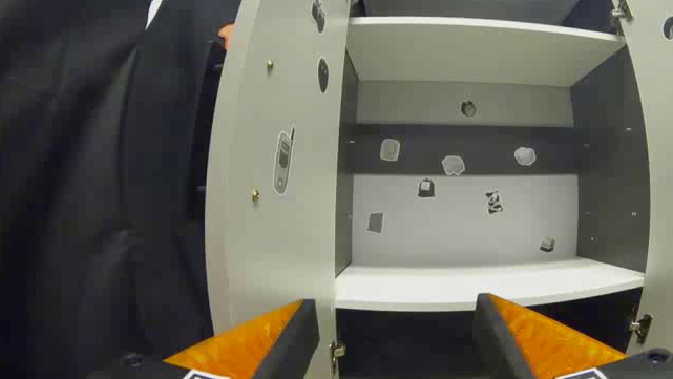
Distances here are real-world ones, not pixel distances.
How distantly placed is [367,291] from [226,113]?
373 mm

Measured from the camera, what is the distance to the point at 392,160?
705 millimetres

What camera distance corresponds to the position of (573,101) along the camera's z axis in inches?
23.50

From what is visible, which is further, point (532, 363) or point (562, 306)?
point (562, 306)

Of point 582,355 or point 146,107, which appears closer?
point 582,355

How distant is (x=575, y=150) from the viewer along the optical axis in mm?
615

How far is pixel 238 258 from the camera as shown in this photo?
189mm

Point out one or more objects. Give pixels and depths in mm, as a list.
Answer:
- white shelf (486, 282): 486 mm

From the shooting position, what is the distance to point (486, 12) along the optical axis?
598 millimetres

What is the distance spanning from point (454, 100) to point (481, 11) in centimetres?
25.1

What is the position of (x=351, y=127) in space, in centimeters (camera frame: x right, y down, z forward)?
(2.8, -13.9, 65.7)

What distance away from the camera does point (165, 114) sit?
3.102 ft

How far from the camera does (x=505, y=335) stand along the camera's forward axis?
0.105 metres

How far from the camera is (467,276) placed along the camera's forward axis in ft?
1.776

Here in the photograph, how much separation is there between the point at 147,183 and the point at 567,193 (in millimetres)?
1126

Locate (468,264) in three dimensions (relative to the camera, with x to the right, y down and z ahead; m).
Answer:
(0.272, 0.187, 0.659)

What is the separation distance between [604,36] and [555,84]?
24.8cm

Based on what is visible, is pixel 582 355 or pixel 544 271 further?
pixel 544 271
